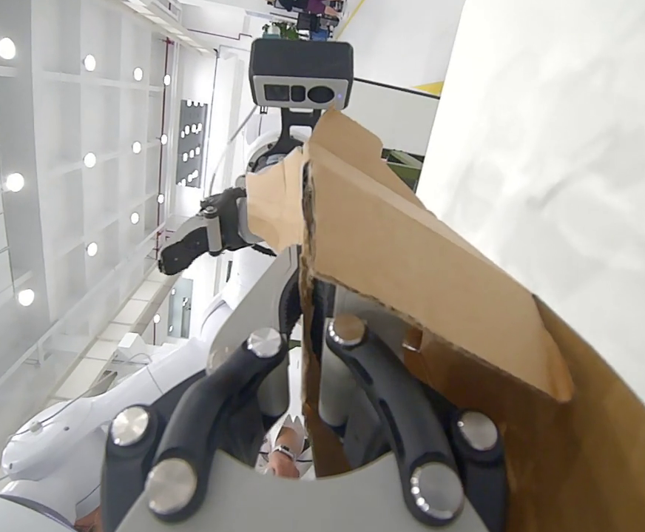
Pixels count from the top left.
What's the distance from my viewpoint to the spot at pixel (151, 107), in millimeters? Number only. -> 6616
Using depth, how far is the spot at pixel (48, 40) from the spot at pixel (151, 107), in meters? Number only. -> 2.444
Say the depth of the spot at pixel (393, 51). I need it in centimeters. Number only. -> 284.8
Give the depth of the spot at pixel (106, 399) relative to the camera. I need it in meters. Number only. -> 0.476
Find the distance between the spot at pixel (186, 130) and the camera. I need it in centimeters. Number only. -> 675.7
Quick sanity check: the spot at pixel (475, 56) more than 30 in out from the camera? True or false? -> false
